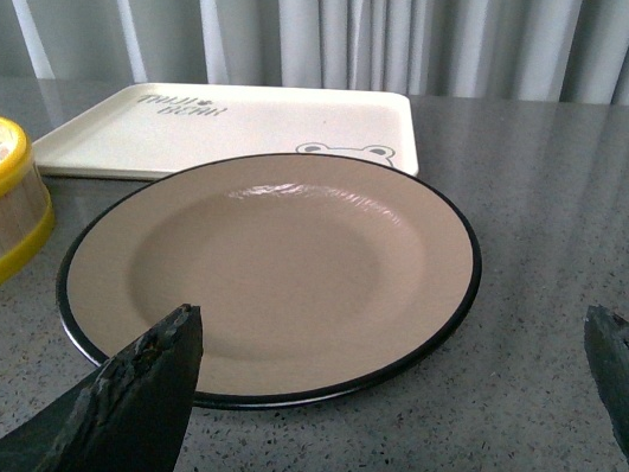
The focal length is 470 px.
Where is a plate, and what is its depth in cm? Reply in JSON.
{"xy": [274, 266], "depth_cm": 30.2}
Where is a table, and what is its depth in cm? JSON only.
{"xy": [582, 196], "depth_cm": 42.6}
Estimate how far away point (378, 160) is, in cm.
47.7
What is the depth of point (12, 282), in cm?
30.7
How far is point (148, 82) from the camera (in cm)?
69.2
